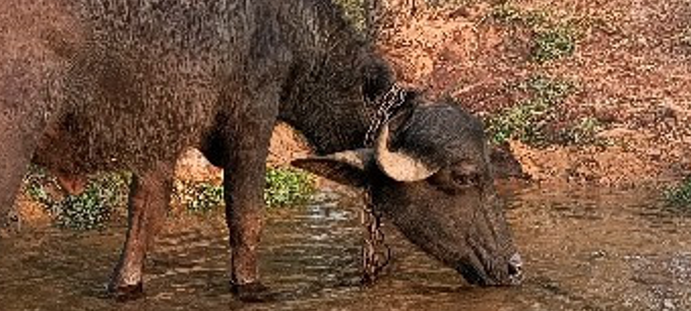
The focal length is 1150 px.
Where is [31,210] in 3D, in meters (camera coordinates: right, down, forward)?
(-2.45, 0.43, 8.81)

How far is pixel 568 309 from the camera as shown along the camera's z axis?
6303 mm

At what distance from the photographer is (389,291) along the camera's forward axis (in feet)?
22.2

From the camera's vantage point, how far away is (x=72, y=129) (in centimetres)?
523

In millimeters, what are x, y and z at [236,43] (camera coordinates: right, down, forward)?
(-563, -578, 5899)

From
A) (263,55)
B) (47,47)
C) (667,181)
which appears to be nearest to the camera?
(47,47)

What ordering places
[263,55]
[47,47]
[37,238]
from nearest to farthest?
[47,47], [263,55], [37,238]

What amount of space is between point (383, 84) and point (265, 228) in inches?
78.0

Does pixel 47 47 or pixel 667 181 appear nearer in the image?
pixel 47 47

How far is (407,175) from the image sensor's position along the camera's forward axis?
6588 millimetres

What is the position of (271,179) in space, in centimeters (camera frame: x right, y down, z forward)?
(-64, 21, 984)

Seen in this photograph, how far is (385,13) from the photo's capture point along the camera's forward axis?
14.1m

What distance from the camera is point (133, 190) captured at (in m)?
6.61

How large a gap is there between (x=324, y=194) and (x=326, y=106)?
3.36 metres

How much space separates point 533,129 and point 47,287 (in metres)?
6.46

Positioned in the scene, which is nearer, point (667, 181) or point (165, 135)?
point (165, 135)

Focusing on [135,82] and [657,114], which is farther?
[657,114]

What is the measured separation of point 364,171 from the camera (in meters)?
6.74

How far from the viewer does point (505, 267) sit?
680 centimetres

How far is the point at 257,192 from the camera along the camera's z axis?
6.40 meters

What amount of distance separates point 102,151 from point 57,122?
41 centimetres

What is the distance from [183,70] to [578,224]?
13.3ft

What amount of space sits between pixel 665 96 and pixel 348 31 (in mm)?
6513
